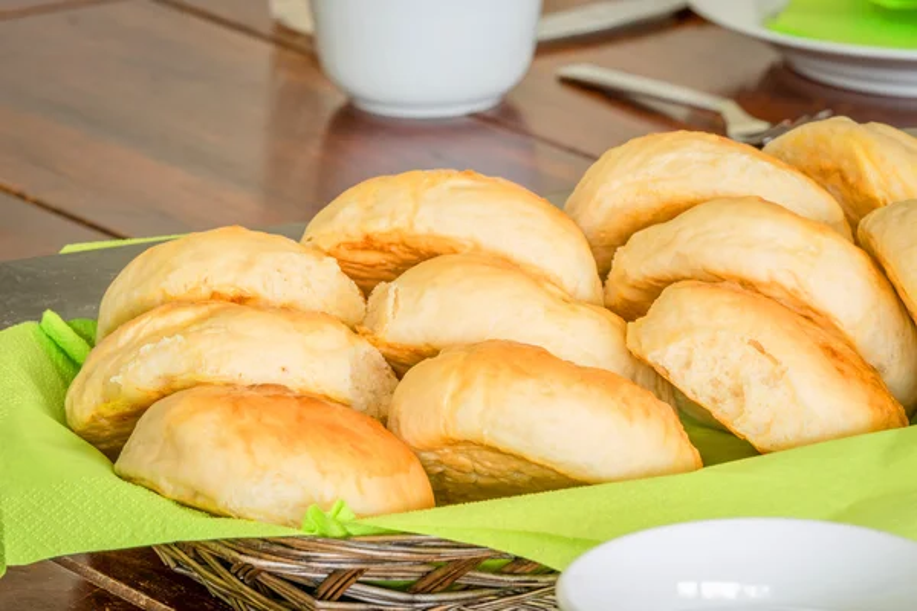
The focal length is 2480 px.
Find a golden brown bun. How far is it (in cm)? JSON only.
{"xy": [222, 359], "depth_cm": 68.5}
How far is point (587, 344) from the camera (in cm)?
70.7
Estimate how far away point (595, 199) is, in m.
0.775
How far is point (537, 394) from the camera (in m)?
0.659
